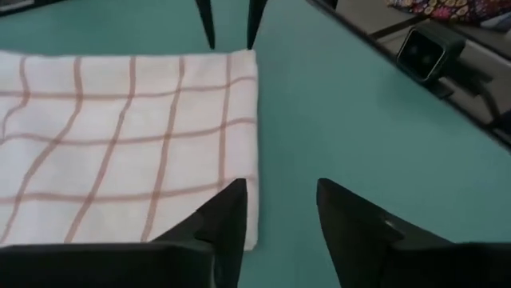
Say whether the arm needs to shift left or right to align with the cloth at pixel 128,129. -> left
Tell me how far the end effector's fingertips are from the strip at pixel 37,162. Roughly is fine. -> 10 in
